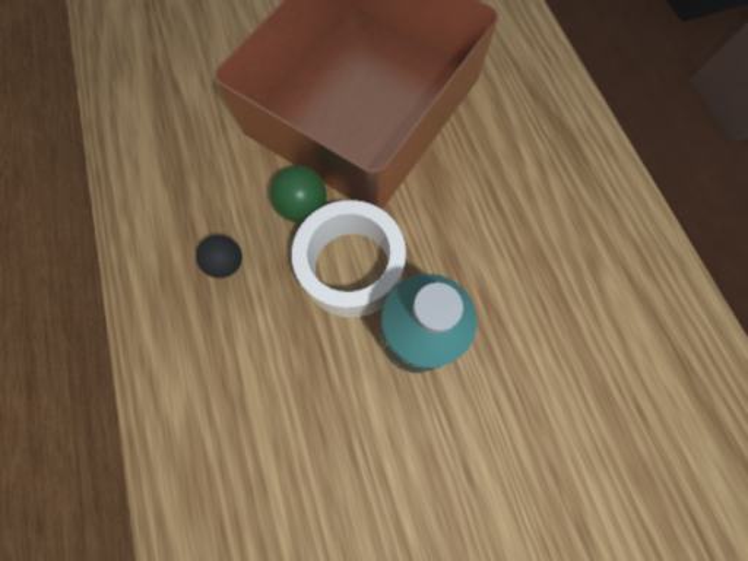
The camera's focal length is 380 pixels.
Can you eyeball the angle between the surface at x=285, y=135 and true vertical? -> 0°
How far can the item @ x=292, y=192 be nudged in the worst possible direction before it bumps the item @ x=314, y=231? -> 7 millimeters
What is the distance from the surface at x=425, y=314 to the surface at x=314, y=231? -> 160 millimeters
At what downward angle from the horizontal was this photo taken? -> 74°
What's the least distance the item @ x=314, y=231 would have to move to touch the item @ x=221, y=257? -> 56 millimeters
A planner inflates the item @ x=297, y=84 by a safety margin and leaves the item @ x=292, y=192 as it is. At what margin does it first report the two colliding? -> 8 millimeters
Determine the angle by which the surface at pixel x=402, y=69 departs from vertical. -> 90°
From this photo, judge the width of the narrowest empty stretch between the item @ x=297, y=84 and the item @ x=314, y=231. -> 16 millimeters
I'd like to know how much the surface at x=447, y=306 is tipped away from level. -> 0°
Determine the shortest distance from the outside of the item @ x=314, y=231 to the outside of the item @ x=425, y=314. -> 9 millimeters
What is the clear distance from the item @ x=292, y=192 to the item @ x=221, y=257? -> 49 millimeters
